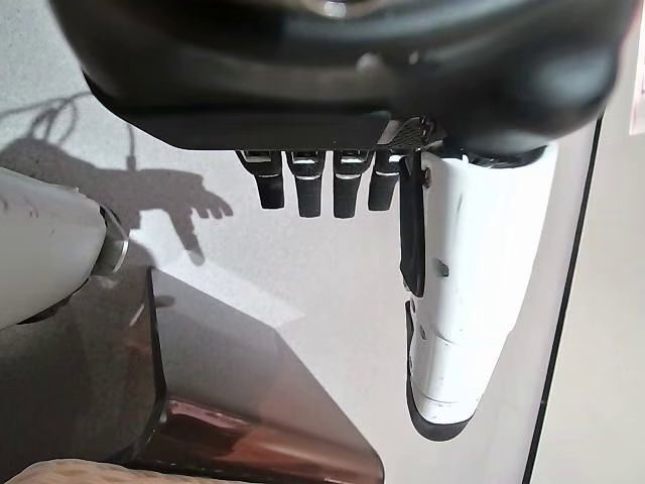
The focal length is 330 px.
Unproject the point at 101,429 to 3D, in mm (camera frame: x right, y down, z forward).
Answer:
(-359, 300, 504)

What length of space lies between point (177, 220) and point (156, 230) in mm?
38

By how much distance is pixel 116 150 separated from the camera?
1.716 feet

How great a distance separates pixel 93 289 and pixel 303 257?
0.378m

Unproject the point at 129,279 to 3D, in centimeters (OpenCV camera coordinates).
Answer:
(-33.0, 7.0, 53.2)

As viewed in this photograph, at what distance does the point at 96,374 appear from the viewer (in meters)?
0.504

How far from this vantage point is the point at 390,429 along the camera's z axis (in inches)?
33.99

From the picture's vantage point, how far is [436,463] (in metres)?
0.957

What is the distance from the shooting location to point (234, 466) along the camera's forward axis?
9.79 inches

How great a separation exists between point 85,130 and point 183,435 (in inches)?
19.36

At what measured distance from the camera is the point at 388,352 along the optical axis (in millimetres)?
856

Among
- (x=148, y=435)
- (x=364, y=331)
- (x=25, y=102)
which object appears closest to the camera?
(x=148, y=435)

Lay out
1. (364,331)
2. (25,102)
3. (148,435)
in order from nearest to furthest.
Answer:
1. (148,435)
2. (25,102)
3. (364,331)

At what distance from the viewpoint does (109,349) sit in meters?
0.515

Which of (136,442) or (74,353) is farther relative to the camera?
(74,353)

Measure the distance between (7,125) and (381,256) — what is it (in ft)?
2.407

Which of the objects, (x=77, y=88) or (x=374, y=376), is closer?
(x=77, y=88)

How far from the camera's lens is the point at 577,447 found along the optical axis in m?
1.037

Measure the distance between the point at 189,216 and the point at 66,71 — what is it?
10.89 inches

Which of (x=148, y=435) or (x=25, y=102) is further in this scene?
(x=25, y=102)

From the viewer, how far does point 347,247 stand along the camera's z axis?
2.571 ft

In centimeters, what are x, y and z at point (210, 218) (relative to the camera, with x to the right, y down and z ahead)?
(-22.5, -3.5, 60.5)

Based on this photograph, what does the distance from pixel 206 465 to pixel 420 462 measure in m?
0.909
